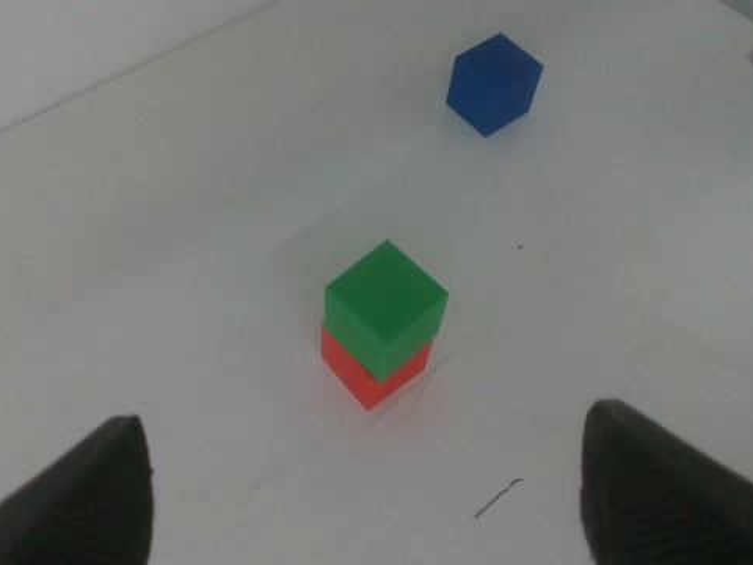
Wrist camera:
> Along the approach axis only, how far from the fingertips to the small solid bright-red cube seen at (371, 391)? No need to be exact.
~0.29 m
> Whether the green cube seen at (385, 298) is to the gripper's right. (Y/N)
Y
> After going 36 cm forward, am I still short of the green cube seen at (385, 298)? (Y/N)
N
